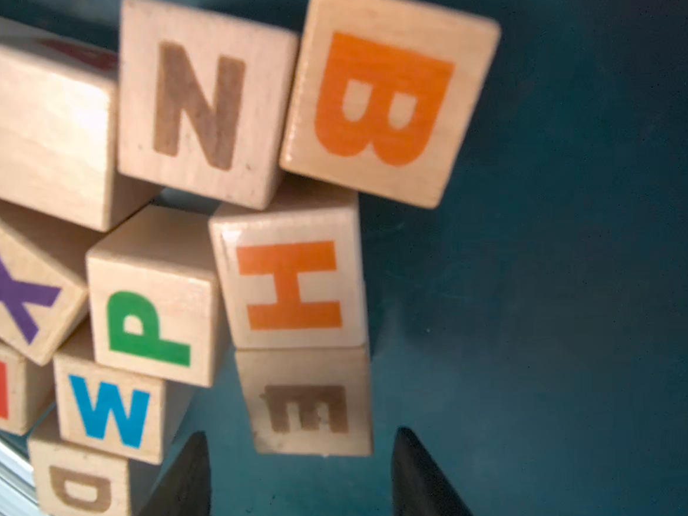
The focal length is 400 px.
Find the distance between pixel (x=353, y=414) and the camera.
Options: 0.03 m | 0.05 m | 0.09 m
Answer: 0.09 m
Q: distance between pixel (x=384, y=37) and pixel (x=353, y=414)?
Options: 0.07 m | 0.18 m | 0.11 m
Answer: 0.07 m
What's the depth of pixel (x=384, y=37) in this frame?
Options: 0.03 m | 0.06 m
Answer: 0.06 m
